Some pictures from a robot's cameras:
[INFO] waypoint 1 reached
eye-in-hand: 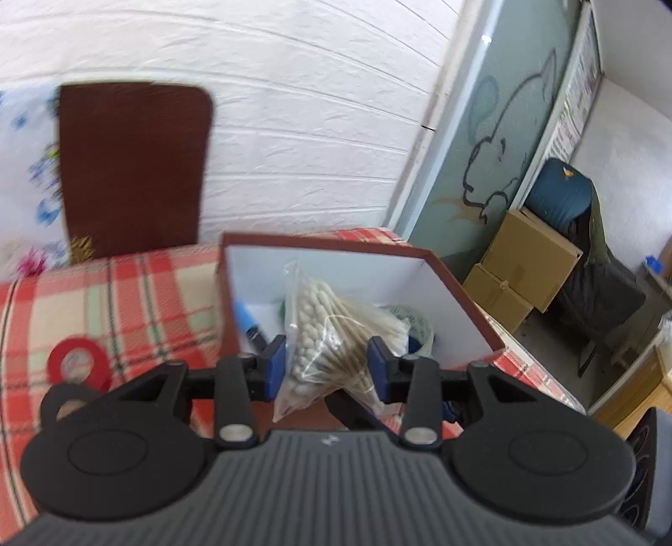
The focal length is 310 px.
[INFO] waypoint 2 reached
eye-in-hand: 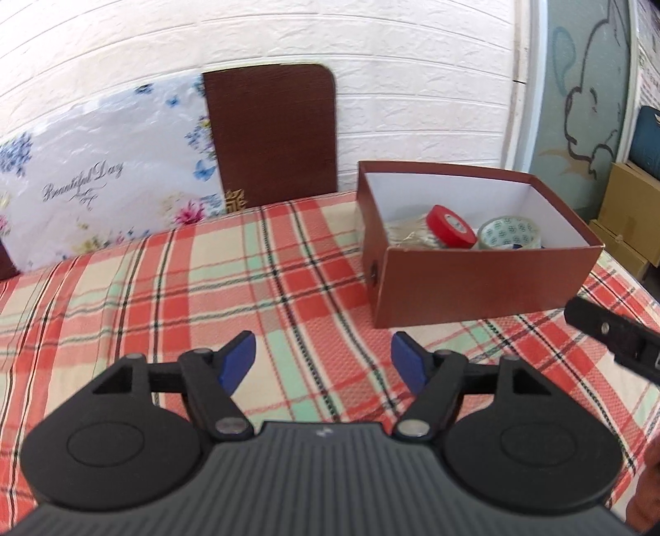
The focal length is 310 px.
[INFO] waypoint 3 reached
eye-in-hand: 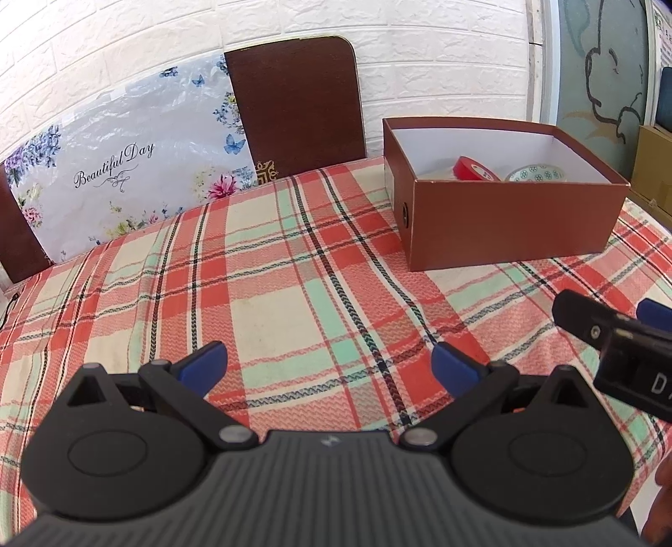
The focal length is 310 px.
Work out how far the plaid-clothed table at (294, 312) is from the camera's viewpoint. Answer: 29.2 cm
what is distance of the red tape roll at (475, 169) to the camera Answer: 34.9 cm
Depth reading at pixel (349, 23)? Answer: 41.0 cm
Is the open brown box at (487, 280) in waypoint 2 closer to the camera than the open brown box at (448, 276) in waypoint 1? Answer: yes
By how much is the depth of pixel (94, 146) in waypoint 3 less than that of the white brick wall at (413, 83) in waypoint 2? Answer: 10.7 cm
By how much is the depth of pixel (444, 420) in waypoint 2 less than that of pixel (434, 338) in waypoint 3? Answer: 17.7 cm
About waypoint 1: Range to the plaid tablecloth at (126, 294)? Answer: 31.7 cm
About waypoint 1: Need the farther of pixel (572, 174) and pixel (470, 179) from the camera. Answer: pixel (572, 174)
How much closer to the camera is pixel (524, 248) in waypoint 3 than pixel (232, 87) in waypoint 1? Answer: 7.5 cm
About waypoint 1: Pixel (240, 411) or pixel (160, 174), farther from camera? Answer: pixel (160, 174)
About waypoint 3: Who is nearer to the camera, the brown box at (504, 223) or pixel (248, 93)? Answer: the brown box at (504, 223)
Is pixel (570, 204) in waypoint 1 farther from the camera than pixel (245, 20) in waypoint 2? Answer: yes
